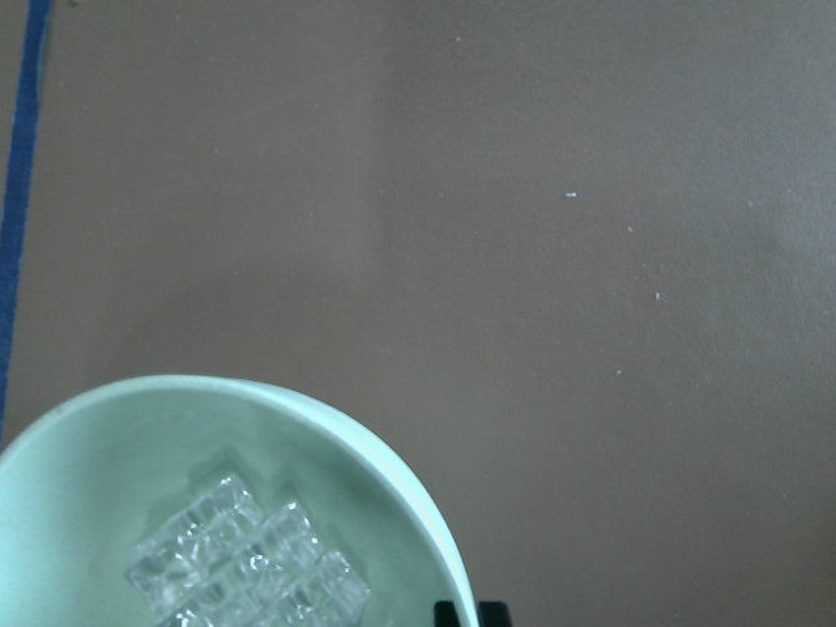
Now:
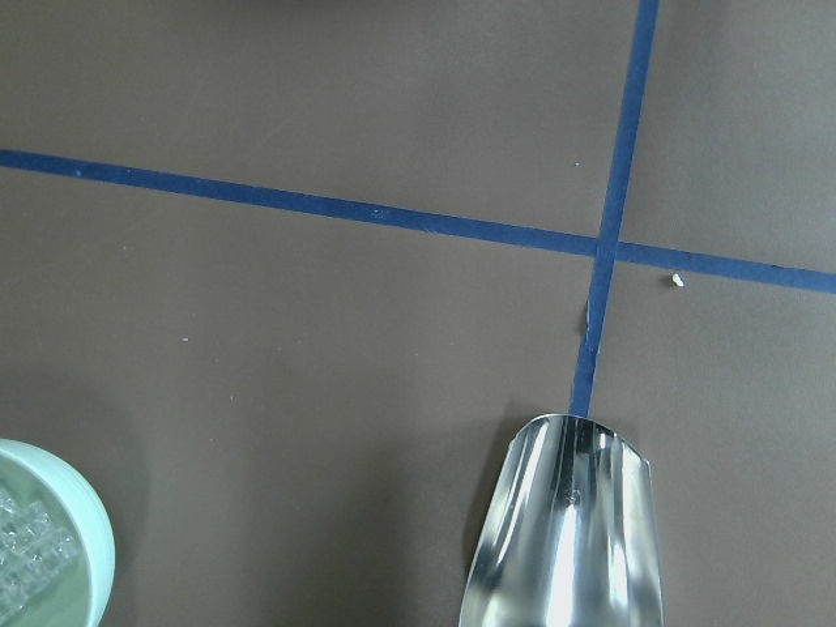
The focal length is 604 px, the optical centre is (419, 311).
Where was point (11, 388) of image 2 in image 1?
[259, 293]
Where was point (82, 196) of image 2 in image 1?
out of view
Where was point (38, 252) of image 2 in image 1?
[304, 59]
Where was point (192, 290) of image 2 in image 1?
[581, 107]
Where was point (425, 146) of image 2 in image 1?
out of view
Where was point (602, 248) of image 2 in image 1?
out of view
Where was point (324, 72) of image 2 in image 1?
out of view
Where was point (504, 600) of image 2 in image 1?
out of view
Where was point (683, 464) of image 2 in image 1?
out of view
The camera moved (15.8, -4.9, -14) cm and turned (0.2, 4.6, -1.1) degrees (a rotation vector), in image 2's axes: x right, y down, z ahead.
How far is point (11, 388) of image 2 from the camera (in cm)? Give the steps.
In image 1: (259, 293)
Lens distortion: small
Corrected for the turn = (259, 293) rotated by (-0.2, -4.6, 1.1) degrees = (206, 291)
Disparity in x = 206 − 11 = 195 px
Pixels from centre = 206 − 419 = -213 px
Depth = (focal length × move right − pixels from centre × move ahead) / disparity = (604 × 15.8 − (-213) × (-14)) / 195 = (9543.2 − 2982) / 195 = 6561.2 / 195 = 33.6 cm
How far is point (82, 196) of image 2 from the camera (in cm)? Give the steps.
In image 1: out of view, so can't triangulate
Estimated depth ≈ 32.9 cm
